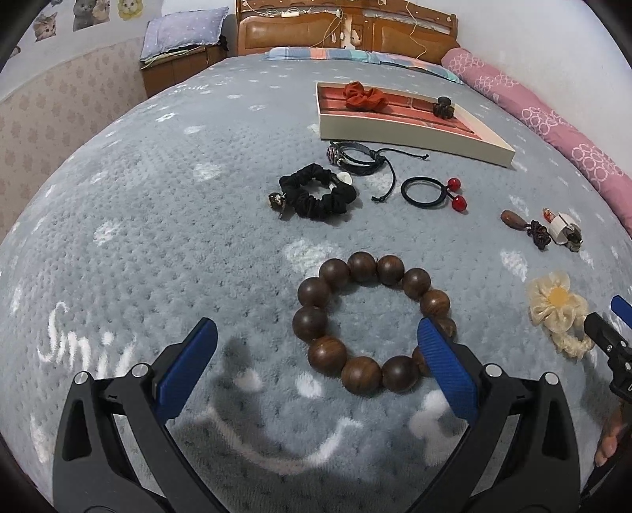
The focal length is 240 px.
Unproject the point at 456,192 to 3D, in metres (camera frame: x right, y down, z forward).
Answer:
(0.156, -0.065, 0.235)

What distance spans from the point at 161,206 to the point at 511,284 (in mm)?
317

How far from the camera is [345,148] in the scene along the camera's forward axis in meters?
0.278

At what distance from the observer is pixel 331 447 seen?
0.280 ft

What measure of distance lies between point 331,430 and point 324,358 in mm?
37

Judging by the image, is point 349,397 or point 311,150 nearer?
point 349,397

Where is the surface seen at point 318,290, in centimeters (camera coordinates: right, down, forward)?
(0.2, 2.1, 13.3)

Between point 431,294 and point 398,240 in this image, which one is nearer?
point 431,294

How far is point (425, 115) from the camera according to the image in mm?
409

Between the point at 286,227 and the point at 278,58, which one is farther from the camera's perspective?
the point at 278,58

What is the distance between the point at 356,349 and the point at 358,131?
26.2cm

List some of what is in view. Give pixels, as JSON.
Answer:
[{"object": "brown wooden bead bracelet", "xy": [371, 324]}, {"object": "black scrunchie", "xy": [316, 195]}, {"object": "black cord bracelet", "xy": [356, 158]}]

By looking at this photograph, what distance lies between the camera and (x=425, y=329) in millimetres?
105

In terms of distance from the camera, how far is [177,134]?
0.308 metres

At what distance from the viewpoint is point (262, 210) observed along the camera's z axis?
0.197 m

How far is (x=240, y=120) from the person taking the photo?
0.338 m

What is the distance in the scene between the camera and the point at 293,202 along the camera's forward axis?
0.626ft

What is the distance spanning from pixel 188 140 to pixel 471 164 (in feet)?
1.340
